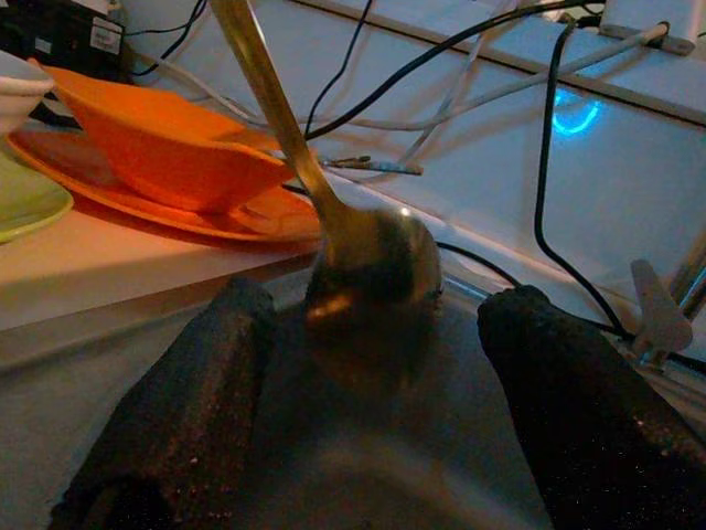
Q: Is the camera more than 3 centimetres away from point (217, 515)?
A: Yes
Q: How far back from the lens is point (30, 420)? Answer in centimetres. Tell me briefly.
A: From where the picture was taken, point (30, 420) is about 11.3 centimetres away.
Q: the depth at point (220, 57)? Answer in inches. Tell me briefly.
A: The estimated depth of point (220, 57) from the camera is 21.1 inches.
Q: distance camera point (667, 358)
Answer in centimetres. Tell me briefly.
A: Point (667, 358) appears at a camera distance of 37.2 centimetres.
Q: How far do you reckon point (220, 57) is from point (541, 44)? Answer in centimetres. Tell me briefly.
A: Taking depth into account, point (220, 57) and point (541, 44) are 36.7 centimetres apart.
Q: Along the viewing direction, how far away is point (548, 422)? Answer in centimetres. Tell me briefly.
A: Point (548, 422) sits 7.5 centimetres from the camera.
